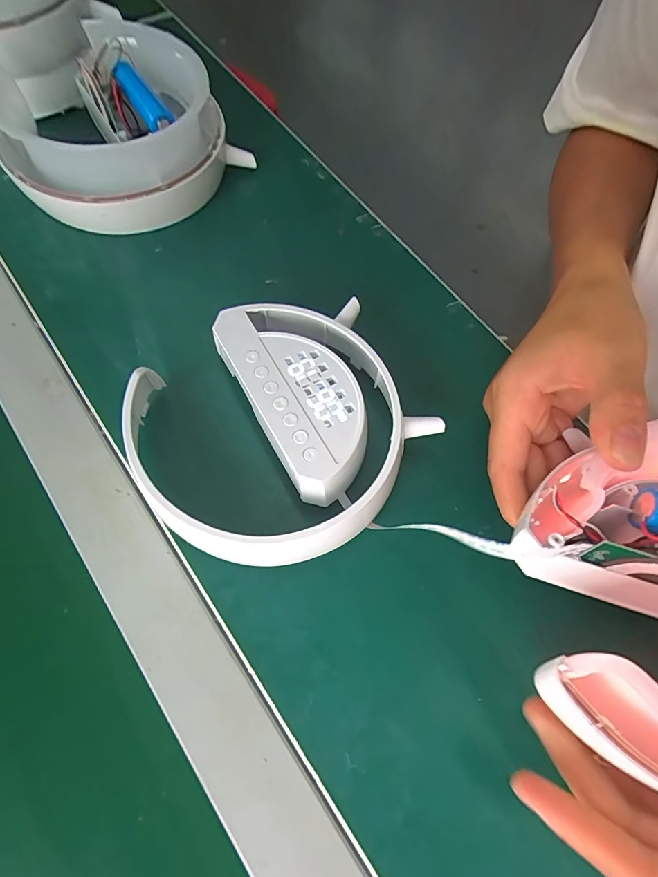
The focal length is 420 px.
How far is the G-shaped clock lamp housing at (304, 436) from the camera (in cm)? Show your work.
Edges: (154, 513), (381, 358)
Real size ≈ 15.5 cm
Size in pixels = √((381 - 154)² + (513 - 358)²) = 275 px
Depth = focal length · real size / size in pixels = 420 · 15.5 / 275 = 23.7 cm
